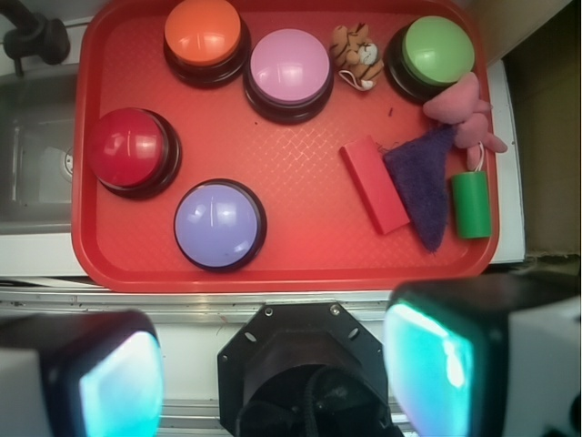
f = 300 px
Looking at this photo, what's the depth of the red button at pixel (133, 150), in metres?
Roughly 0.255 m.
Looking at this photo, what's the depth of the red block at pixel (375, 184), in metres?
Roughly 0.274 m.
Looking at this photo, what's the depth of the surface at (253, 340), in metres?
Roughly 0.266 m.
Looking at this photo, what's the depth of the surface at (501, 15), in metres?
Roughly 0.246 m.
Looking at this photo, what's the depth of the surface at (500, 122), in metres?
Roughly 0.303 m.
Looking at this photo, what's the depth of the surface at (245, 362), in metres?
Roughly 0.263 m.
